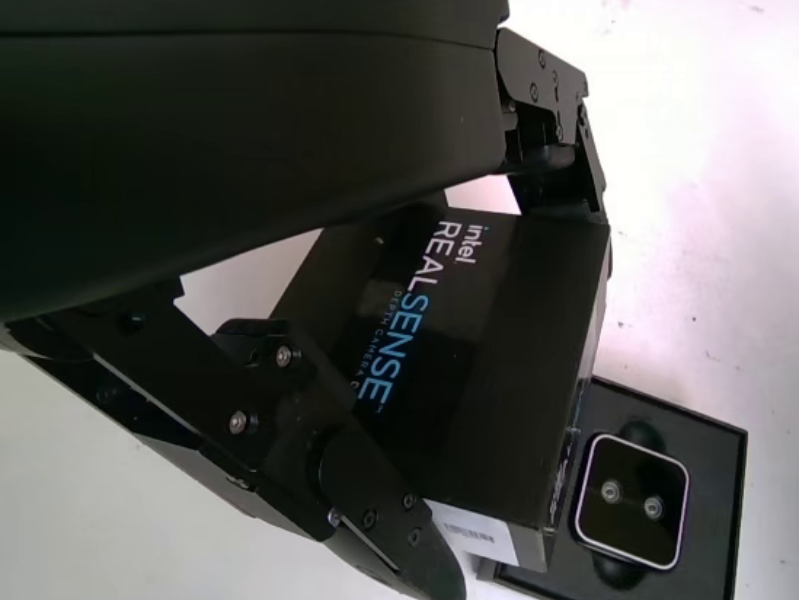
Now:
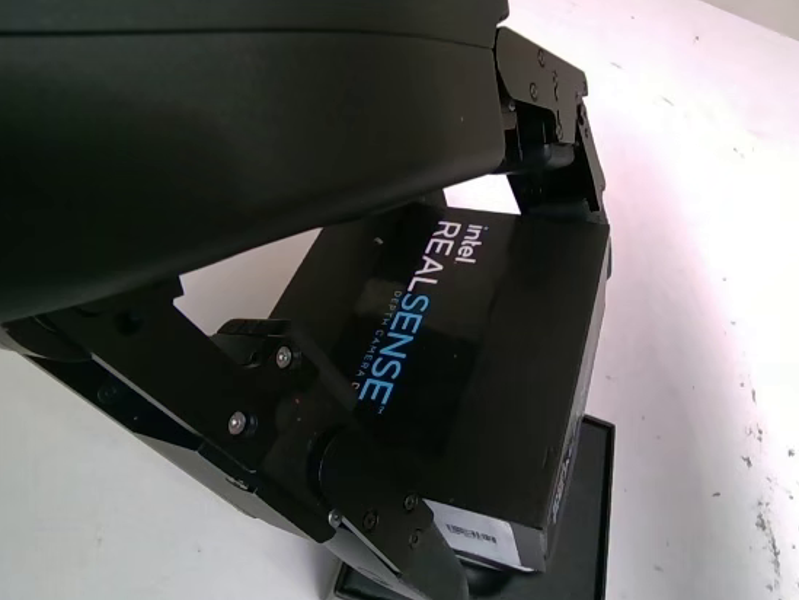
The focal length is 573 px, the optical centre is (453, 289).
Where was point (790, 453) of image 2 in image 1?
out of view
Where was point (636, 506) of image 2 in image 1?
[762, 500]
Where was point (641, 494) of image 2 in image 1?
[767, 488]
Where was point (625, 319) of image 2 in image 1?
[756, 308]
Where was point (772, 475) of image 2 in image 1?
out of view
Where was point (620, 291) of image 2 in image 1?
[752, 277]
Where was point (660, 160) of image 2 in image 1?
out of view
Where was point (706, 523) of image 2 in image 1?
out of view
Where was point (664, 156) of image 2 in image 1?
out of view
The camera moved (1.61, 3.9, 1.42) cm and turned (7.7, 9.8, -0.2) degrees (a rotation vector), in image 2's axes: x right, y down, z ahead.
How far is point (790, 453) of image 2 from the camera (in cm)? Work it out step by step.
Match in image 1: out of view, so can't triangulate
Depth by eye ≈ 30.9 cm
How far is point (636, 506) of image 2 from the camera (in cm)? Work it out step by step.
Match in image 1: (762, 500)
Lens distortion: small
Without the rotation = (762, 500) rotated by (-7.7, -9.8, 0.2) degrees = (658, 574)
Shift in y = 574 − 506 = 68 px
Pixels from centre = 574 − 289 = 285 px
Depth = (focal length × move down − pixels from centre × move ahead) ÷ shift = (573 × 3.9 − 285 × 1.42) ÷ 68 = (2234.7 − 404.7) ÷ 68 = 1830 ÷ 68 = 26.9 cm
